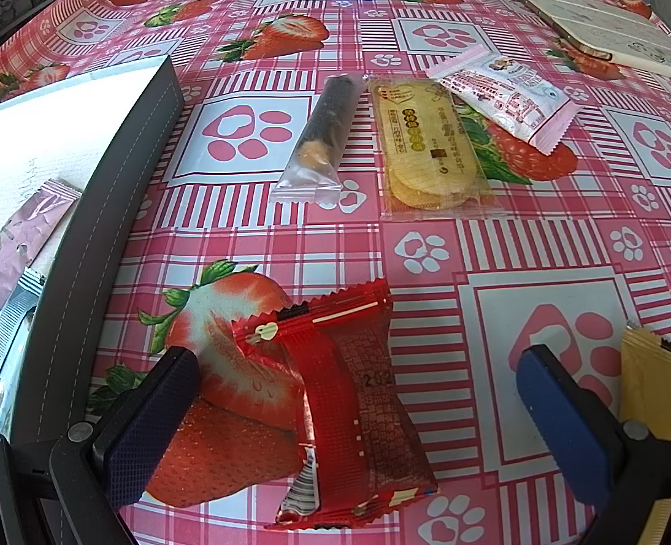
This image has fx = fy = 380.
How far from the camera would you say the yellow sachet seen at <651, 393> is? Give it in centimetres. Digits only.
8.7
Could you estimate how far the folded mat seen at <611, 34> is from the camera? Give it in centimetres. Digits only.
24.1
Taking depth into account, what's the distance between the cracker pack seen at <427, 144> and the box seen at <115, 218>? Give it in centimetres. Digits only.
13.2
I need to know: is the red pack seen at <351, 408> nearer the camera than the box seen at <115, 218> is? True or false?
true
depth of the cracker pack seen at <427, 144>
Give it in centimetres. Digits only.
14.5
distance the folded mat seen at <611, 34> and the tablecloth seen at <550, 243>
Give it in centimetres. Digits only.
30.8
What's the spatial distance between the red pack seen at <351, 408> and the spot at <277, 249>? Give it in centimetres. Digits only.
7.3
